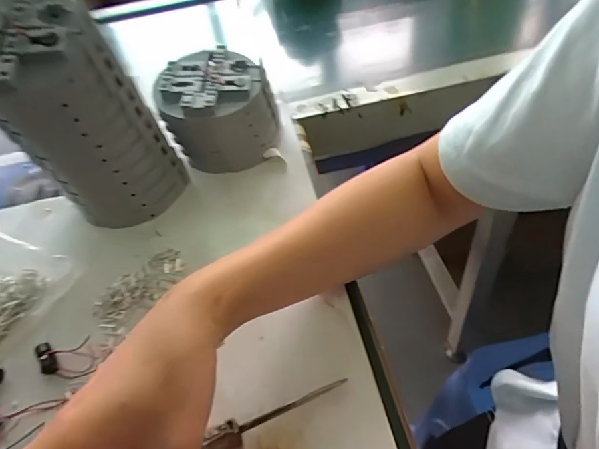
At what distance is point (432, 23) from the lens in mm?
974

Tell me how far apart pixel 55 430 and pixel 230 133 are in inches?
11.40

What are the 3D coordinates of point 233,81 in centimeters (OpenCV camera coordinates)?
(-6.1, -13.2, 40.2)

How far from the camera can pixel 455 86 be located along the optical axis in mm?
501

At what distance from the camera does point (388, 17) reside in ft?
2.857

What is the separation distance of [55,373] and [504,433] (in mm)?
371

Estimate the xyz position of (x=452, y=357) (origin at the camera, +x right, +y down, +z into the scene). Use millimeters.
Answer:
(373, 323, 1059)

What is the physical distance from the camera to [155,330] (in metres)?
0.209

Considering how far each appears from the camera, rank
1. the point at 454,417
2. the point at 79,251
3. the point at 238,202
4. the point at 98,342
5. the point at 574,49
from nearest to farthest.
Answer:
the point at 574,49
the point at 98,342
the point at 79,251
the point at 238,202
the point at 454,417

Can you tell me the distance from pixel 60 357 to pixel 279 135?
280mm

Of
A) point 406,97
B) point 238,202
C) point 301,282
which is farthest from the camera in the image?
point 406,97

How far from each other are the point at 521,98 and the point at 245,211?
26.1 cm

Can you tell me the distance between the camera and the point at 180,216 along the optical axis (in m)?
0.400

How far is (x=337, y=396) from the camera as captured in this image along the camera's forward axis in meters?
0.272

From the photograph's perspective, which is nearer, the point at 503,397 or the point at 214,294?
the point at 214,294

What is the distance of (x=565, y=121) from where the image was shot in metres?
0.217

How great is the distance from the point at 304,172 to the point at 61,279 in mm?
240

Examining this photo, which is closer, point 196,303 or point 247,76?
point 196,303

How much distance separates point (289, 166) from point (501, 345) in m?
0.394

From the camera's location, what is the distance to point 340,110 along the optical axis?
19.45 inches

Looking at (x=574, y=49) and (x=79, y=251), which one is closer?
(x=574, y=49)

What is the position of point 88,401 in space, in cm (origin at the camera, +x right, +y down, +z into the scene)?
(-8.9, 7.5, 18.5)

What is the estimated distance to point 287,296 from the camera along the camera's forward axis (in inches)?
10.97
